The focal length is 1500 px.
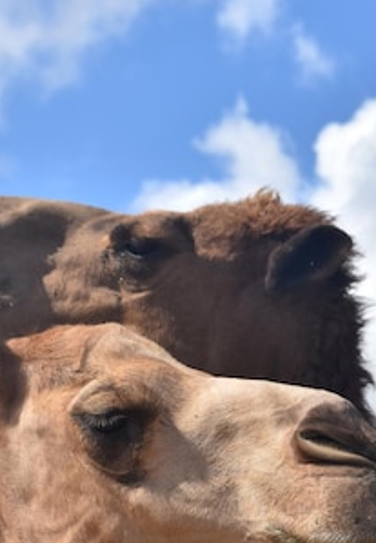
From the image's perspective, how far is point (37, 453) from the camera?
3.27m

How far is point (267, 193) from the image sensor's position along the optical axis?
5416mm

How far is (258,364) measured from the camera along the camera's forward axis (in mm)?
4940

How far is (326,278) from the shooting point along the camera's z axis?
16.8 ft

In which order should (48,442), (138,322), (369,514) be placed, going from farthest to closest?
(138,322)
(48,442)
(369,514)

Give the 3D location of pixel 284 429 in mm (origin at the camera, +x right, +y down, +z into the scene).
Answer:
(188, 308, 2914)

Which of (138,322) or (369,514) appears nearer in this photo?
(369,514)

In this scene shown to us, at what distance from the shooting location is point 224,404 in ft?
10.0

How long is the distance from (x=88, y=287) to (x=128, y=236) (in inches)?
9.1

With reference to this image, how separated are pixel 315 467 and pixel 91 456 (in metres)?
0.55

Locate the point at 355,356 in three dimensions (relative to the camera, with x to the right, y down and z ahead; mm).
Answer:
(566, 290, 5104)

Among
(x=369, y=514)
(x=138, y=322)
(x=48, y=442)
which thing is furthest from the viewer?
(x=138, y=322)

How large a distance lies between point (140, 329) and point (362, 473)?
2.15 metres

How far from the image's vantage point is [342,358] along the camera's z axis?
5.06 metres

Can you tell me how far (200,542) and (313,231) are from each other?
2.20m

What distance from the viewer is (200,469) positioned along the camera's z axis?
3.03 meters

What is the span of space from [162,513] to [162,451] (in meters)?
0.13

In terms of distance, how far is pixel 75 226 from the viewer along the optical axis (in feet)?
17.0

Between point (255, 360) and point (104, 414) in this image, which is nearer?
point (104, 414)

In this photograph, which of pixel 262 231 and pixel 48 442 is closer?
pixel 48 442

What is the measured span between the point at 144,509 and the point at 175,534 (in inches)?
3.3

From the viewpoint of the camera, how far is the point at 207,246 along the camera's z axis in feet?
16.8

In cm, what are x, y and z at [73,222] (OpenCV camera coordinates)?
(-40, -17, 518)
